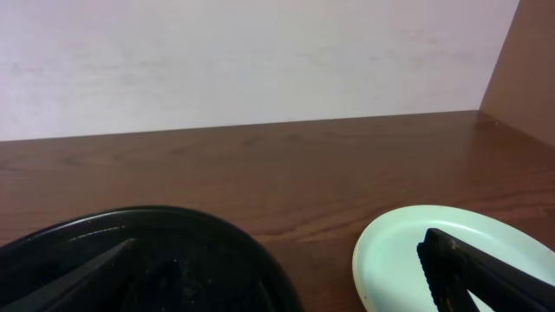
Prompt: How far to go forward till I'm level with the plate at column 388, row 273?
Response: about 0.135 metres

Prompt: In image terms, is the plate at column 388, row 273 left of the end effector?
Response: no

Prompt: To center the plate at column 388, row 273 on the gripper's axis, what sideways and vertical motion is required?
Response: 0.113 metres right and 0.154 metres down

